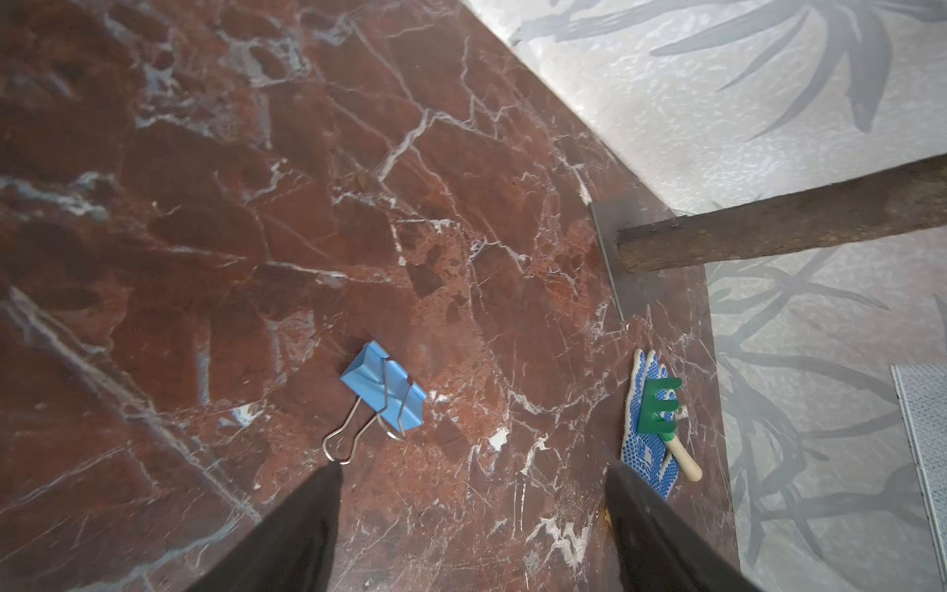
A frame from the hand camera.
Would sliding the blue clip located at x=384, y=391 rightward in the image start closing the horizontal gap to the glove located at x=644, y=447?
Yes
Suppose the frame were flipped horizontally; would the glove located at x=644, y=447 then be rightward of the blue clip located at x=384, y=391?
No
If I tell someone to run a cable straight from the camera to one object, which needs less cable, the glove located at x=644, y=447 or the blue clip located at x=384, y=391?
The blue clip
